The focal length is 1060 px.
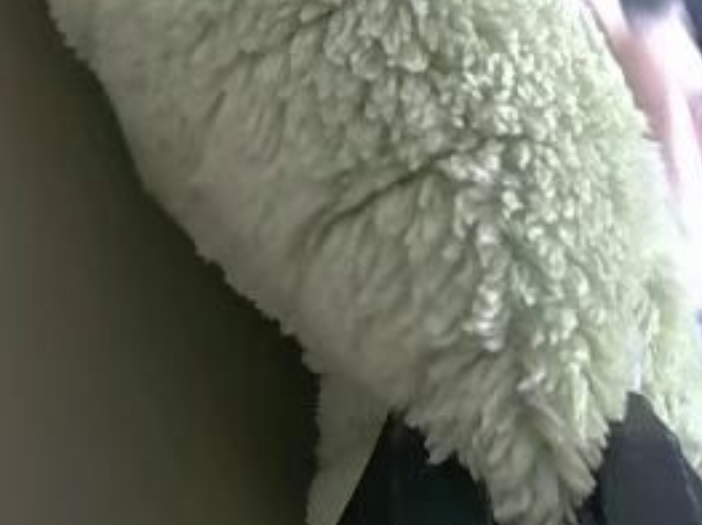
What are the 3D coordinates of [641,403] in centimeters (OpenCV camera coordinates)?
(2.0, 1.0, 7.2)

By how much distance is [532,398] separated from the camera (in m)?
0.07

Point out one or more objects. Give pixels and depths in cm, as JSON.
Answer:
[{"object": "towel", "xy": [353, 70], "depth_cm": 7.1}]

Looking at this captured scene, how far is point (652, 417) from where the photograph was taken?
0.07 metres

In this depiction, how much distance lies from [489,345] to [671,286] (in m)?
0.02

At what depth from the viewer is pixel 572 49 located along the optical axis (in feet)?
0.26

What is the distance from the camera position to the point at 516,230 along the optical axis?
70 millimetres

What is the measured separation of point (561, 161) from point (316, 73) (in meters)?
0.02

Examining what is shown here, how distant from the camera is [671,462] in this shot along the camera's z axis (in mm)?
69

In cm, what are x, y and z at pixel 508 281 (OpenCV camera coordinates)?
(1.1, 0.1, 6.9)

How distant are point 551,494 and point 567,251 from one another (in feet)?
0.05

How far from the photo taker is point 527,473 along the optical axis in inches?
2.69

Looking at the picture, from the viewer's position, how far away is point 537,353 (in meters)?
0.07

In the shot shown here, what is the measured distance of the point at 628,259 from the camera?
7.5 centimetres
